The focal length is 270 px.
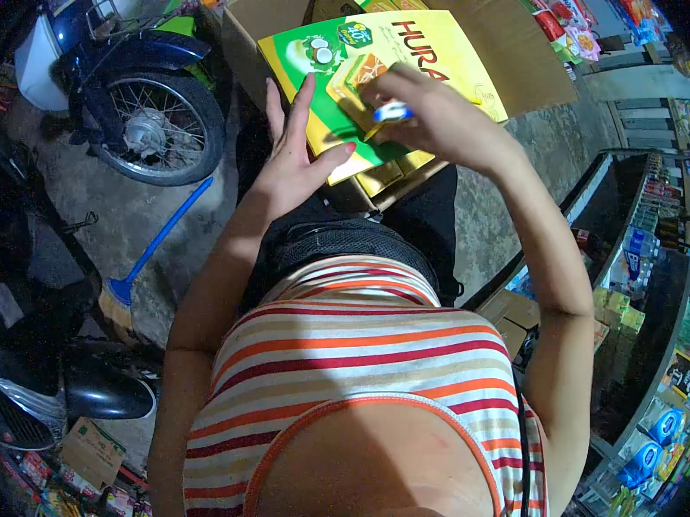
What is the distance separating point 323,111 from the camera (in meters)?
0.257

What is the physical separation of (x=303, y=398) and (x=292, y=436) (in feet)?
0.087

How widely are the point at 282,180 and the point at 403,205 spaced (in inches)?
12.42

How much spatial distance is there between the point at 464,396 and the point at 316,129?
0.917ft

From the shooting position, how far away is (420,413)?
144 millimetres

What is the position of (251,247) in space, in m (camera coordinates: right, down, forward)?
(-0.099, -0.012, 0.270)

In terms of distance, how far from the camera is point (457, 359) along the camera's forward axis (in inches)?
6.63

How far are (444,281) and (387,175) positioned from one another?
260mm

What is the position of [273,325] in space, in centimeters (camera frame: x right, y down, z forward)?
(-4.9, 4.6, 17.6)

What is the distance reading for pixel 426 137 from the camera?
205 millimetres

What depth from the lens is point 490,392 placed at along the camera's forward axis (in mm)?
153

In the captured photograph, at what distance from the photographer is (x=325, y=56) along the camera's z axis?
0.242m

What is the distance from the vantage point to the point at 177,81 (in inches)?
18.29

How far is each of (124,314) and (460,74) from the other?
1.400m

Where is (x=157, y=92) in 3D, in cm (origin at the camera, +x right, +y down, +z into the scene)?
(-50.0, -45.2, 47.3)

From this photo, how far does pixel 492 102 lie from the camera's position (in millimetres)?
295

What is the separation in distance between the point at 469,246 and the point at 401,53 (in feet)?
3.399

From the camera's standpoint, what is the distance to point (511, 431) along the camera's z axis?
0.132 m
